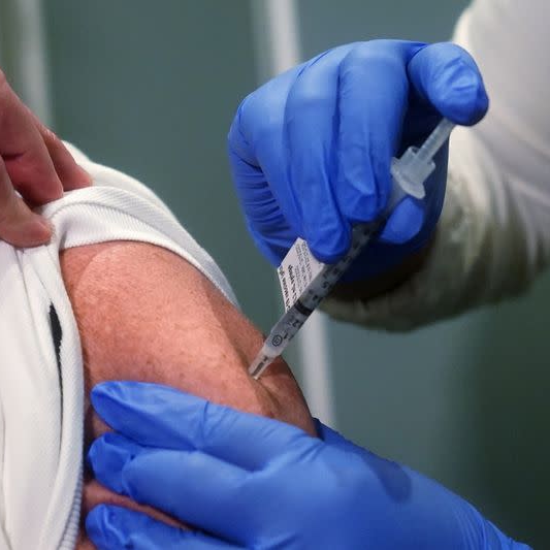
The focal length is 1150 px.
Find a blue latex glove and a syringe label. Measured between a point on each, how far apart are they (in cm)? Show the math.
Blue latex glove: at (348, 148), depth ≈ 37.9 cm
Syringe label: at (297, 271), depth ≈ 38.6 cm
Gap in the image plane ≈ 4.4 cm
Depth gap = 38.6 - 37.9 = 0.7 cm
Distance = √(gap in the image plane² + depth gap²) = √(4.4² + 0.7²) = 4.5 cm
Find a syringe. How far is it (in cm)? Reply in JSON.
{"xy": [327, 276], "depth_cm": 37.8}
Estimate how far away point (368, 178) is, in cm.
37.0
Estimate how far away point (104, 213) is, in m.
0.396
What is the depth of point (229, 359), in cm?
37.4
